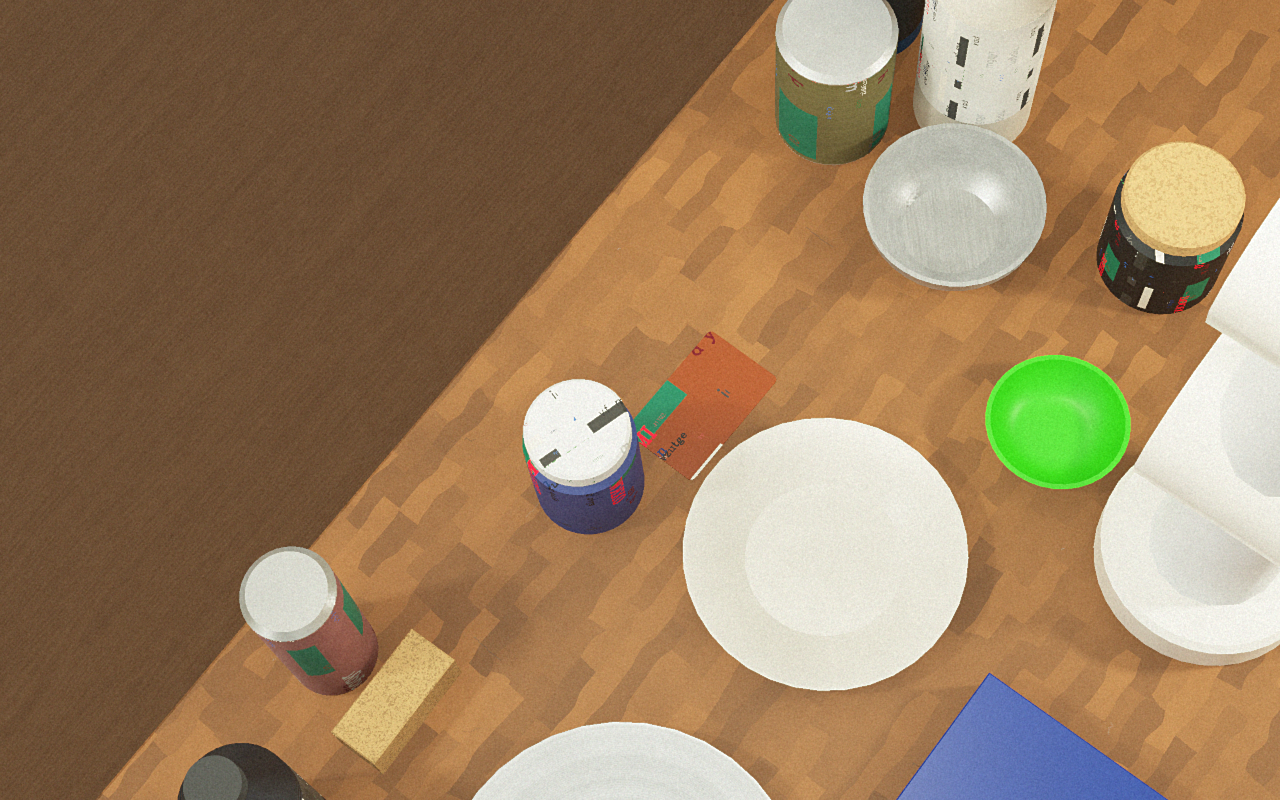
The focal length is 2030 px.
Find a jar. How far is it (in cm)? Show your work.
Location: (1171, 227)
Opposite edges: (1132, 307), (1207, 147)
Span in pixels = sqrt((1207 - 1132)^2 + (307 - 147)^2) = 177 px
Real span ≈ 11.1 cm
Distance = focal length * real span / span in pixels = 2030 * 11.1 / 177 = 127.3 cm
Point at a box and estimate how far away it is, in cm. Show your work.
Location: (397, 701)
Opposite edges: (356, 753), (438, 648)
Span in pixels = sqrt((438 - 356)^2 + (753 - 648)^2) = 133 px
Real span ≈ 7.5 cm
Distance = focal length * real span / span in pixels = 2030 * 7.5 / 133 = 114.5 cm
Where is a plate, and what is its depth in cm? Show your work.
Location: (825, 554)
Opposite edges: (683, 554), (967, 554)
Span in pixels = 967 - 683 = 284 px
Real span ≈ 16.7 cm
Distance = focal length * real span / span in pixels = 2030 * 16.7 / 284 = 119.4 cm
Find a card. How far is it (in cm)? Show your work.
Location: (701, 405)
Opposite edges: (658, 455), (743, 354)
Span in pixels = sqrt((743 - 658)^2 + (455 - 354)^2) = 132 px
Real span ≈ 8.5 cm
Distance = focal length * real span / span in pixels = 2030 * 8.5 / 132 = 130.7 cm
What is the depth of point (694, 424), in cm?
125.4
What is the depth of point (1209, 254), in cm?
119.1
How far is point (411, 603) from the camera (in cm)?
122.4
